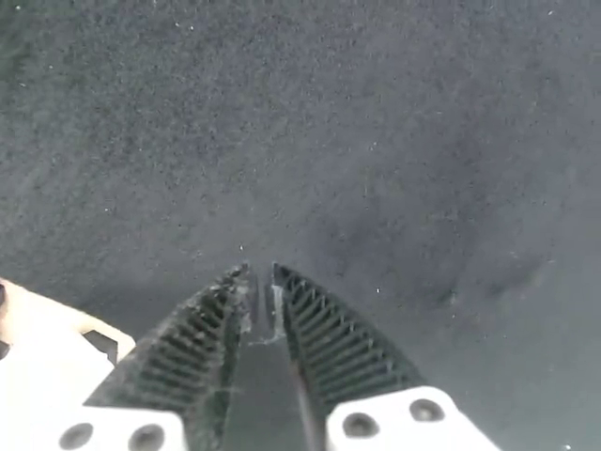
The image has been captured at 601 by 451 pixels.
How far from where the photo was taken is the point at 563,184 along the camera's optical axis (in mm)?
242

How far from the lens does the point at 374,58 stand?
19.1cm

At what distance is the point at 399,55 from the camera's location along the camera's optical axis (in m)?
0.19

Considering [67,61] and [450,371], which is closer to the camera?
[67,61]

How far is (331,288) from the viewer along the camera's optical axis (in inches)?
8.71

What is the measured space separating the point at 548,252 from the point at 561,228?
1.5cm

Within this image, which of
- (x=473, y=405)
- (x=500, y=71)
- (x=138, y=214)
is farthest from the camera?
(x=473, y=405)

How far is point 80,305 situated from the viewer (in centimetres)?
18.7

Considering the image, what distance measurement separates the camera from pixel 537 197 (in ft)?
0.79

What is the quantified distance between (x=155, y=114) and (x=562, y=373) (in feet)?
1.00

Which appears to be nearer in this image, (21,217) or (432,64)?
(21,217)

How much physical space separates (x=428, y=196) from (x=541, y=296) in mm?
110

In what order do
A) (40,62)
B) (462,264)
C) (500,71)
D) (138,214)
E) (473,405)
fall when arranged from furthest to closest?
1. (473,405)
2. (462,264)
3. (500,71)
4. (138,214)
5. (40,62)

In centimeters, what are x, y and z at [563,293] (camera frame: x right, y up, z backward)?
(16.0, -4.3, -26.8)

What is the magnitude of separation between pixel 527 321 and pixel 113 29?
27.2 cm

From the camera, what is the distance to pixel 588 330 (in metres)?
0.29

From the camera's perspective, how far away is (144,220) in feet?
0.60

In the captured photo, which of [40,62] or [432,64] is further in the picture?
[432,64]

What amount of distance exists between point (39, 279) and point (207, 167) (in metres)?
0.08

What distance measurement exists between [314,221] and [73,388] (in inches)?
5.39

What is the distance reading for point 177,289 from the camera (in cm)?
19.8

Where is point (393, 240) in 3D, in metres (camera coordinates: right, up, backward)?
(0.044, -0.007, -0.223)

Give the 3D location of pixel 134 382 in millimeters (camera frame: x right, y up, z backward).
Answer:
(-35, -31, -84)
